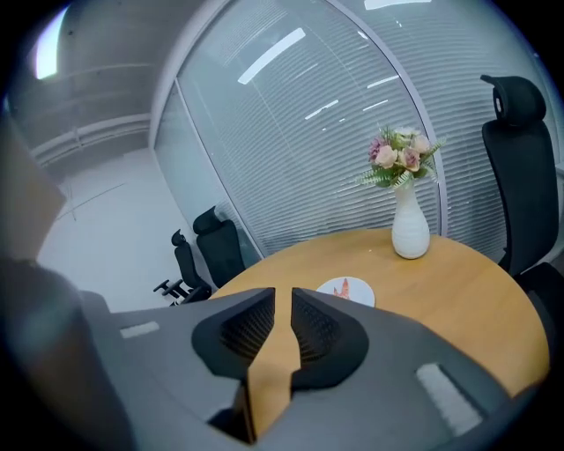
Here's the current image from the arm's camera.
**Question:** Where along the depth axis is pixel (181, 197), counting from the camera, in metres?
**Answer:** about 1.287 metres

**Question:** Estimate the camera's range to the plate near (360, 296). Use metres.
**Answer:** about 0.252 metres

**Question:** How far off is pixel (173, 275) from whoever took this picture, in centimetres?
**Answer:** about 136.5 centimetres

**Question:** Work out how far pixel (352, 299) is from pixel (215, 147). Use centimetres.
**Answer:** about 102.6 centimetres

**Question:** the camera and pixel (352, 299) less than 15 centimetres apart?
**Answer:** no

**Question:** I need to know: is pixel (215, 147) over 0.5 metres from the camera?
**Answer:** yes

